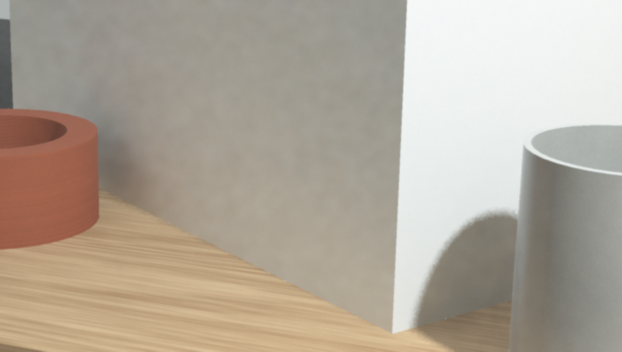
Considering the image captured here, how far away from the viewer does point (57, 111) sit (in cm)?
79.9

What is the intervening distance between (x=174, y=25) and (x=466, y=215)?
19.4 centimetres

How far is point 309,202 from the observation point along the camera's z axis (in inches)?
23.72

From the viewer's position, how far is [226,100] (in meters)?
0.65

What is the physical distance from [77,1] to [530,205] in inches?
13.96

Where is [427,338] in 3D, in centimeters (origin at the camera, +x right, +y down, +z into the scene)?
(5.0, 7.0, 56.3)

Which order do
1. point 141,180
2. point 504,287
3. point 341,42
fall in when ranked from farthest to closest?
point 141,180
point 504,287
point 341,42

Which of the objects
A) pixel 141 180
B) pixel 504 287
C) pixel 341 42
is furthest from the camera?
pixel 141 180

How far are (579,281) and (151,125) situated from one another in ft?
0.97

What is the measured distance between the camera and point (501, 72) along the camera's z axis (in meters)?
0.57

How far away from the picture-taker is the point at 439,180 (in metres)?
0.56

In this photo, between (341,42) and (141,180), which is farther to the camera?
(141,180)

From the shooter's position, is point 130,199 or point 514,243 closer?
point 514,243

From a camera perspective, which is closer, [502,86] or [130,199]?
[502,86]

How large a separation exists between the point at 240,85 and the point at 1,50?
4.80m

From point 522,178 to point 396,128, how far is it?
61 mm

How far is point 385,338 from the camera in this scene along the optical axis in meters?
0.56

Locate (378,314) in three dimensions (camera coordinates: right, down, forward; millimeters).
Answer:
(29, 60, 573)

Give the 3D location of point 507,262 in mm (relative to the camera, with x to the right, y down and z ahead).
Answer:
(90, 39, 601)

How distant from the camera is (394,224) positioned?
555 mm

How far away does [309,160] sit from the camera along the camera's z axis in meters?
0.60

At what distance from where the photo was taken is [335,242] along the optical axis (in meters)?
0.59

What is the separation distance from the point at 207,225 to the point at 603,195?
25.8 cm
